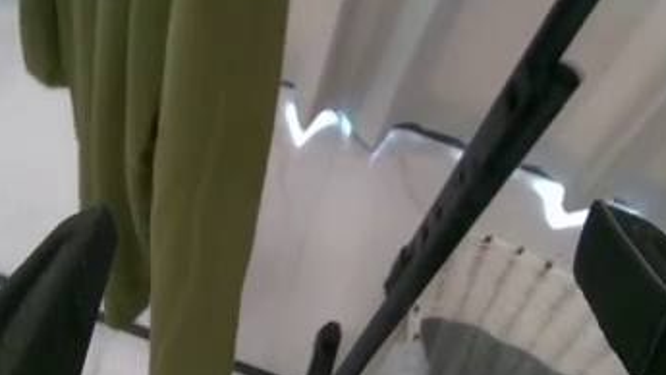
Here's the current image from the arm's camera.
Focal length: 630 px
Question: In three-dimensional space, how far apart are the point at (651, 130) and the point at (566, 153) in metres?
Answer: Around 0.18 m

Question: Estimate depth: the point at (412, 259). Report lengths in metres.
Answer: Around 0.58 m

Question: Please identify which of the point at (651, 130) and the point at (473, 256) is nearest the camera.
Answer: The point at (473, 256)

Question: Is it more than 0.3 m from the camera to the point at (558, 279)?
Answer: Yes

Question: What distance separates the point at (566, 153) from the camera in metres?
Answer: Around 1.37 m

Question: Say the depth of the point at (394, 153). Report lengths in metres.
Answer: Around 1.38 m

